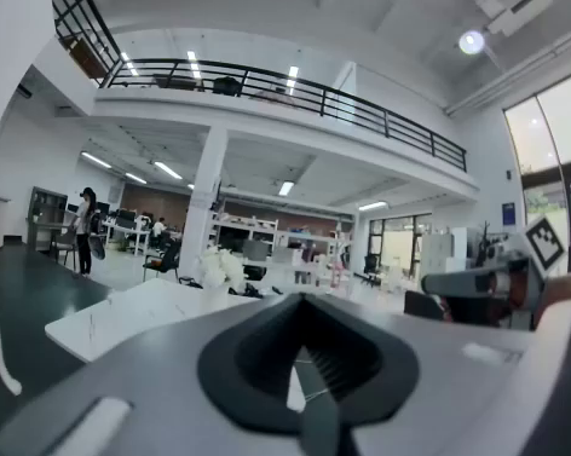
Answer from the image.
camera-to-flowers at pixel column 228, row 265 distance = 1.4 feet.
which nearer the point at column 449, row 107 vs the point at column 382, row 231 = The point at column 449, row 107.
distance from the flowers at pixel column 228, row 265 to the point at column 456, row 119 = 21.0 feet.
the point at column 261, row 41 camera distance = 12.1 feet.
